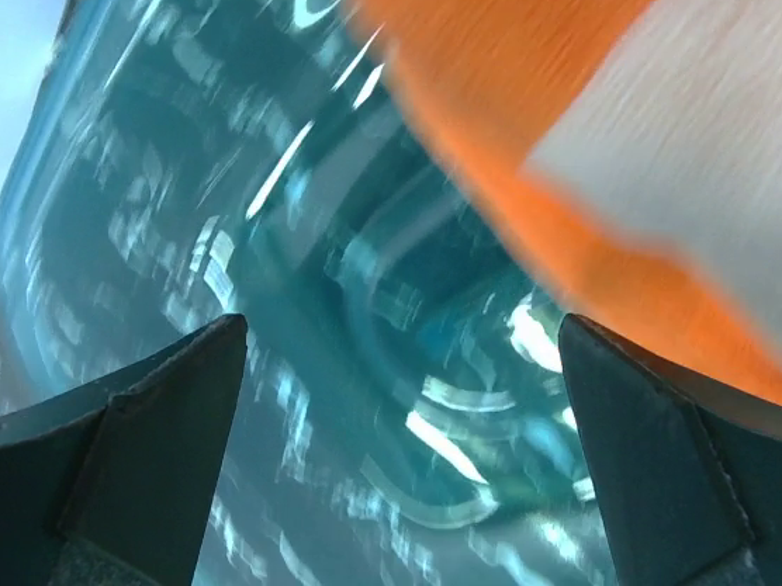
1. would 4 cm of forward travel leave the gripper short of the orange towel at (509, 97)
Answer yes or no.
yes
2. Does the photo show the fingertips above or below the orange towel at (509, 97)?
below
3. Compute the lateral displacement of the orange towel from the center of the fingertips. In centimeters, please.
right by 3.2 cm
